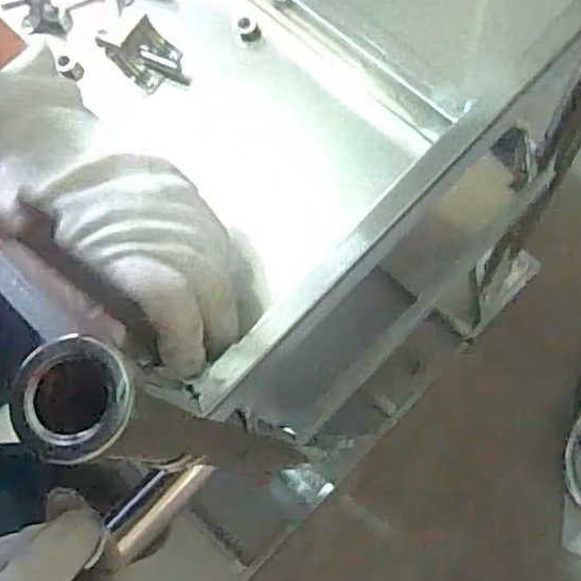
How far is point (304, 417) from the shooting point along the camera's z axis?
22.51 inches

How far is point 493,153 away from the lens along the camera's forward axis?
2.146 feet

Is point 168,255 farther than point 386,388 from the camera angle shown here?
No

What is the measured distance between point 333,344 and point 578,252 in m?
0.550

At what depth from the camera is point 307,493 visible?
0.868 m

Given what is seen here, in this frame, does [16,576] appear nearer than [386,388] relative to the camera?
Yes

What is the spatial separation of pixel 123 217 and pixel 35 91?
6.7cm

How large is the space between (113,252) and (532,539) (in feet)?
2.737

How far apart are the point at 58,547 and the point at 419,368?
2.300 feet

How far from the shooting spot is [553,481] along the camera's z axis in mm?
868

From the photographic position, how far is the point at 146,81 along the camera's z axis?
1.224ft

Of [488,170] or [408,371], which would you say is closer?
[488,170]

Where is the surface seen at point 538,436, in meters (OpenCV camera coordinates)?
(0.375, 0.220, 0.890)

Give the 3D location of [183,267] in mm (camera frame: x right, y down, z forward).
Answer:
(-43, -9, 259)

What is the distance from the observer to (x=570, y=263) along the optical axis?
0.932 m

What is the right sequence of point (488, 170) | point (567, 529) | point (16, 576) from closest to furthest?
point (16, 576), point (488, 170), point (567, 529)

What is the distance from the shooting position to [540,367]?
0.906 meters

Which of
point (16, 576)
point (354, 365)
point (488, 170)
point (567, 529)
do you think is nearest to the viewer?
point (16, 576)

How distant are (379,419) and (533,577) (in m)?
0.320

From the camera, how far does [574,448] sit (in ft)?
2.834

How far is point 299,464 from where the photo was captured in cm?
88.1

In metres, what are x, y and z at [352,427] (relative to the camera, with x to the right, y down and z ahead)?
(0.093, 0.202, 0.890)

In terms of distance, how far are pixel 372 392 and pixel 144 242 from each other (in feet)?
2.276
